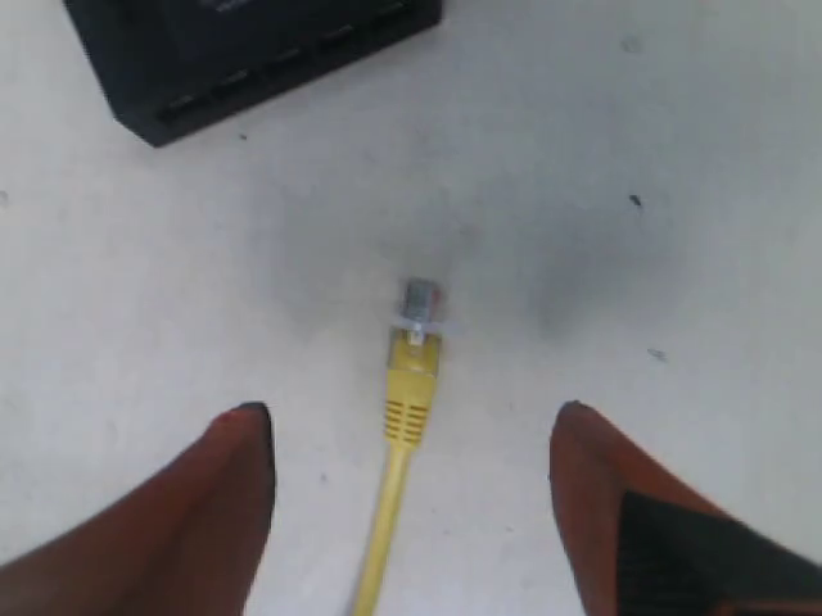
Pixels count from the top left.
- In the picture from the camera on the wrist, what's the up/down difference between the black box at (x=181, y=64) and the gripper's direction line in cm?
- 6.7 cm up
- Is the black box at (x=181, y=64) right of the gripper or left of it?
- left
- What forward distance along the tool axis separates the fingertips from the black box at (x=181, y=64) in cm?
- 5.0 cm
